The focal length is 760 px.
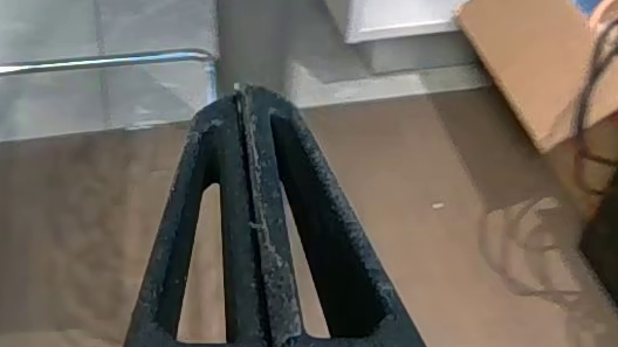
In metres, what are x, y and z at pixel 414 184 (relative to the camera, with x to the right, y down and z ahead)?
(0.134, 0.013, 1.039)

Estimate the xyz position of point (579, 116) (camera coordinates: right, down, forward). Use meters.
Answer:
(0.282, -0.062, 0.860)

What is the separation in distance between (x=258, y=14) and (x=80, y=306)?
538mm

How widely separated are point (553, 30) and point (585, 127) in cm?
16.1

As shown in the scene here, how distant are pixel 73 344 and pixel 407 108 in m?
0.590

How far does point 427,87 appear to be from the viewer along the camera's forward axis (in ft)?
3.872

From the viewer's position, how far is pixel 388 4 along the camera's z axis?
113.0 cm

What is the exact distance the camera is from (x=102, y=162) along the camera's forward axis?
102.3 cm

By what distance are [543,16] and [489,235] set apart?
278 mm

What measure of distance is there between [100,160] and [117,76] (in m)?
0.187

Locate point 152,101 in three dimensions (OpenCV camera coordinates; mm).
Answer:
(-237, -109, 1119)

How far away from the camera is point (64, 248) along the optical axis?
0.914 metres

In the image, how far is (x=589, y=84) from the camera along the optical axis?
876 millimetres

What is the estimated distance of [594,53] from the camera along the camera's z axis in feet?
2.956

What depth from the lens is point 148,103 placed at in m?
1.119

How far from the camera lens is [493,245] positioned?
97.8 centimetres

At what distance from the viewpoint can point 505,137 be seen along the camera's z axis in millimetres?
1115

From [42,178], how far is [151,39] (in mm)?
348
